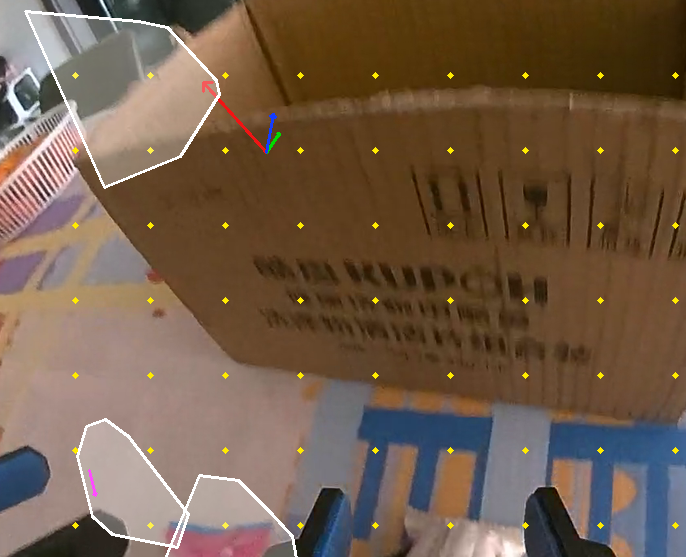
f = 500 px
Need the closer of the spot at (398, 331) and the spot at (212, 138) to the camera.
the spot at (212, 138)
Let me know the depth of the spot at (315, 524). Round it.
10cm
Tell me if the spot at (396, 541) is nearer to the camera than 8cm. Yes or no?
no
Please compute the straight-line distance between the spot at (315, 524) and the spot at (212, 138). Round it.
10cm
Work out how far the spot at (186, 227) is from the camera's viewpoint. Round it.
18cm
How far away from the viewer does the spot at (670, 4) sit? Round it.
16cm
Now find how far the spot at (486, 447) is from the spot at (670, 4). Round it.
22cm
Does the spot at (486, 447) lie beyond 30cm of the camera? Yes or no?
no
